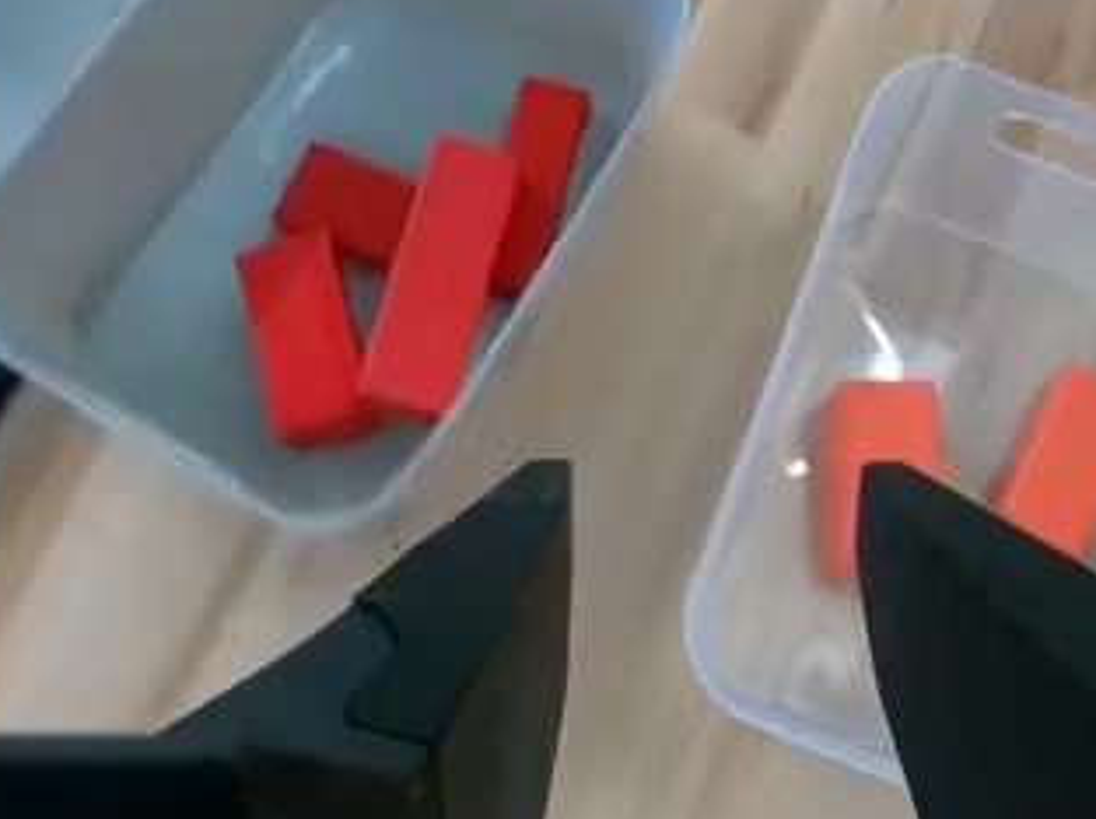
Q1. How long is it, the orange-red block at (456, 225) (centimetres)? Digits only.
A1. 9

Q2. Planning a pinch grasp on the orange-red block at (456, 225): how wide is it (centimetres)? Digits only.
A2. 3

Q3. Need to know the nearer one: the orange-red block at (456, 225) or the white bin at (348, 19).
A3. orange-red block

